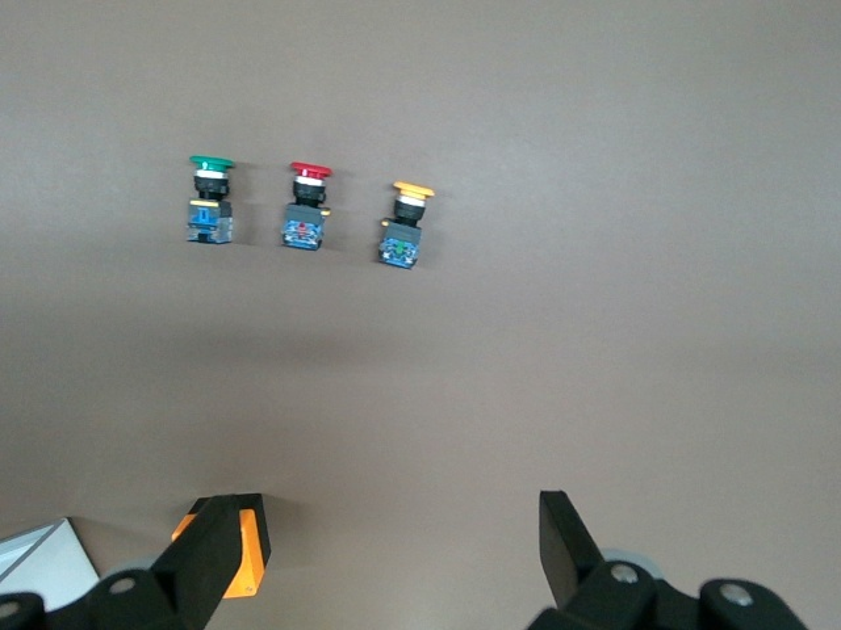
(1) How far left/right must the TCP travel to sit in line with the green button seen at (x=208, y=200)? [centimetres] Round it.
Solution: left: 18
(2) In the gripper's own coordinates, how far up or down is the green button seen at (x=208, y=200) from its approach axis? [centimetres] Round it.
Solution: up: 13
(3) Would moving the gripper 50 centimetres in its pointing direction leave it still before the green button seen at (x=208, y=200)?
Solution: Nope
